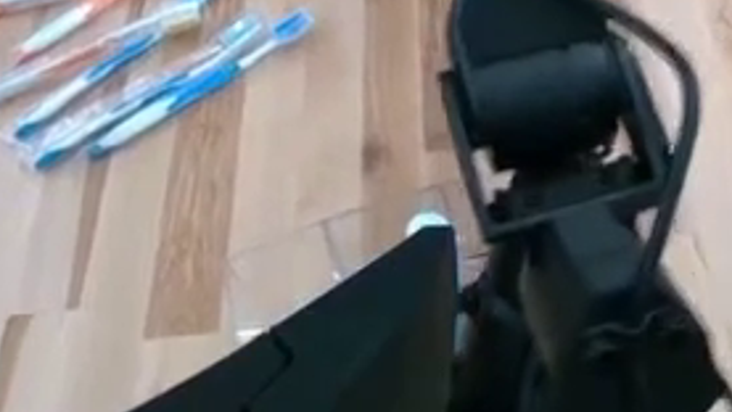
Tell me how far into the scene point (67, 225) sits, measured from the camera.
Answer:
Around 624 millimetres.
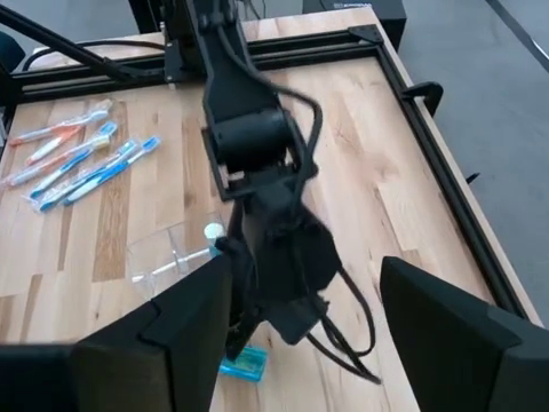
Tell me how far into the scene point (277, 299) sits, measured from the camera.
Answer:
Around 268 millimetres.
